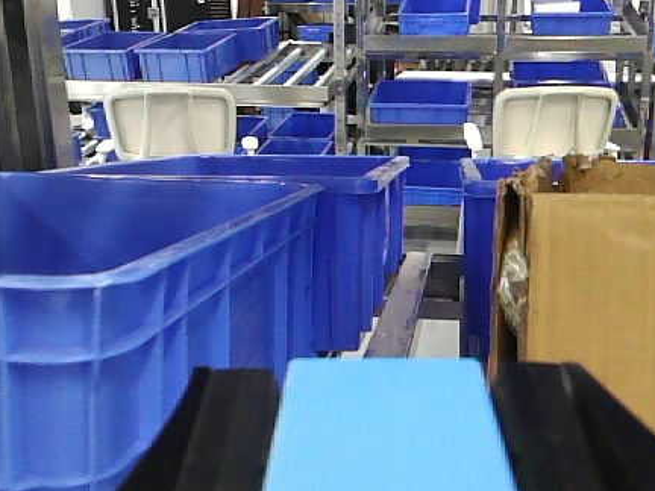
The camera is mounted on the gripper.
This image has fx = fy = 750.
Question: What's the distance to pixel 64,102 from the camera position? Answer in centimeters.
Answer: 98.6 cm

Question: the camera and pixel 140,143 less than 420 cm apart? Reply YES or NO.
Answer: YES

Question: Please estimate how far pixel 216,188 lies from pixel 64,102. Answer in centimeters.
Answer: 40.1 cm

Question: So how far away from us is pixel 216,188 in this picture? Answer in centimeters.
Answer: 68.6 cm

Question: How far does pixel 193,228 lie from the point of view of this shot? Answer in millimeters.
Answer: 695 mm

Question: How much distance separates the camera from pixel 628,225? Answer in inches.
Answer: 13.3 in

